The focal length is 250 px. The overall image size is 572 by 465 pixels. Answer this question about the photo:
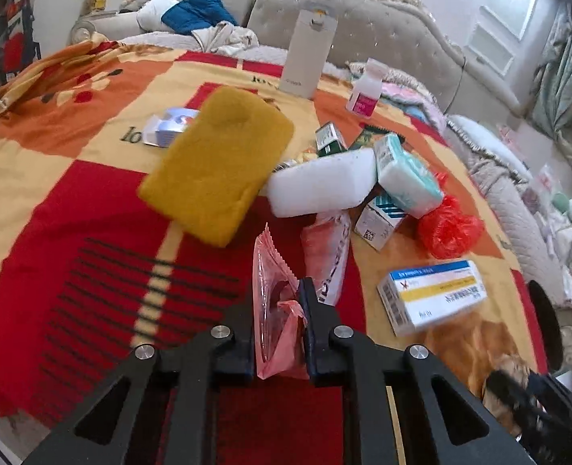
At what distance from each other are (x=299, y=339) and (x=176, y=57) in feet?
1.86

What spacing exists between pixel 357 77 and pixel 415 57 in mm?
567

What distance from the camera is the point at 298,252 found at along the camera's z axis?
6.57 inches

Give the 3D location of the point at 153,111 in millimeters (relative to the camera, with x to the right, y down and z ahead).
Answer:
(-157, -144, 240)

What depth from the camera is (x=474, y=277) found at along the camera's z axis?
17.9cm

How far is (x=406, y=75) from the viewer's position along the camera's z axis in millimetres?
976

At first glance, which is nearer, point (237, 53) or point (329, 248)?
point (329, 248)

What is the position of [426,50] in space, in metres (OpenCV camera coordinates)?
(0.918, -1.157, 1.079)

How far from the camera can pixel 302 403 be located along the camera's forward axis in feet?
0.35

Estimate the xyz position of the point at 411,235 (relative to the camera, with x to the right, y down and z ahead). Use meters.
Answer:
(0.120, 0.003, 0.216)

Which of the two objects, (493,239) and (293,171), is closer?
(293,171)

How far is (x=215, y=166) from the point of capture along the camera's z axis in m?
0.13

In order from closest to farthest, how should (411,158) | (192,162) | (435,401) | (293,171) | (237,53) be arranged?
1. (435,401)
2. (192,162)
3. (293,171)
4. (411,158)
5. (237,53)

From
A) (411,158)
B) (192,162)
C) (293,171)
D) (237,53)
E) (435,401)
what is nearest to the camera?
(435,401)

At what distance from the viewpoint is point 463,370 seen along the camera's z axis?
0.14 meters

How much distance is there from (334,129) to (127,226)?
0.717 ft

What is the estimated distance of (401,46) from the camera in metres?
1.09

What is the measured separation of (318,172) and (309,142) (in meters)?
0.14

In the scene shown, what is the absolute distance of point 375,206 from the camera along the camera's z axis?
0.589 ft

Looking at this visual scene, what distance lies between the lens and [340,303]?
0.15 meters

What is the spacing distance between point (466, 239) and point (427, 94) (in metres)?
1.21

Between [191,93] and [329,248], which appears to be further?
[191,93]

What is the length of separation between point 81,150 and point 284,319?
0.24m
